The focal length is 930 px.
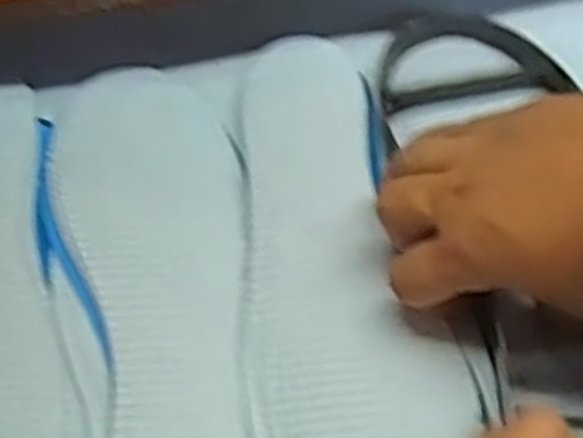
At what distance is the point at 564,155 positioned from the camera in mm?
324

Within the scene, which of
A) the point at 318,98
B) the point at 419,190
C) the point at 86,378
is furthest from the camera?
the point at 318,98

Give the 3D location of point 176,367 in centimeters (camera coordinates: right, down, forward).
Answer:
(-5.2, 6.7, 41.5)

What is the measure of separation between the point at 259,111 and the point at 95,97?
3.57 inches

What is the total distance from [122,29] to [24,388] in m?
0.184

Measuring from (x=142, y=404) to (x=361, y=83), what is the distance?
194 millimetres

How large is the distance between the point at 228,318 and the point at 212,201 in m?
0.062

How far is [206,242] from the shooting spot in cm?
44.3

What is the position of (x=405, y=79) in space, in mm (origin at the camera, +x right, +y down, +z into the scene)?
(58, -71, 476)

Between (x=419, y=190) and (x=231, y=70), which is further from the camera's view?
(x=231, y=70)

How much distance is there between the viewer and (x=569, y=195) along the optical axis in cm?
31.7

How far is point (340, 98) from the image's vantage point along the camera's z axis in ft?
1.551

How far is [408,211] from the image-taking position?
375mm

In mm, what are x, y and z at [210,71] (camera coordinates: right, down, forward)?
(-42, -77, 490)

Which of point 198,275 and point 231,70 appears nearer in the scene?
point 198,275

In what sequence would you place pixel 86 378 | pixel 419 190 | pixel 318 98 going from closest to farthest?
pixel 419 190
pixel 86 378
pixel 318 98

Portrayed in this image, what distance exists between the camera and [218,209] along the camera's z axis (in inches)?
17.77

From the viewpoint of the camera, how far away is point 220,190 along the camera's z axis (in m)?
0.457

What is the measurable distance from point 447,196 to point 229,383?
0.130 meters

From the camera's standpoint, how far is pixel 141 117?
0.481 meters

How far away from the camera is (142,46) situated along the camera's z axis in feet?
1.591

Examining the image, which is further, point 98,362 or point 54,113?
point 54,113

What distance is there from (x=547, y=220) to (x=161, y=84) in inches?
9.56
